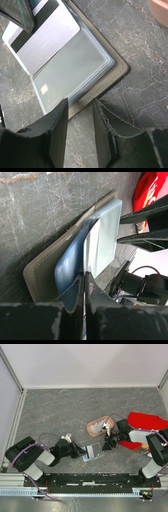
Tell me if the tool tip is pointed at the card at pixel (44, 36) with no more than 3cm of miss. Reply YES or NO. NO.
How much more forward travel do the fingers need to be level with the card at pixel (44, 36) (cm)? 6.7cm.
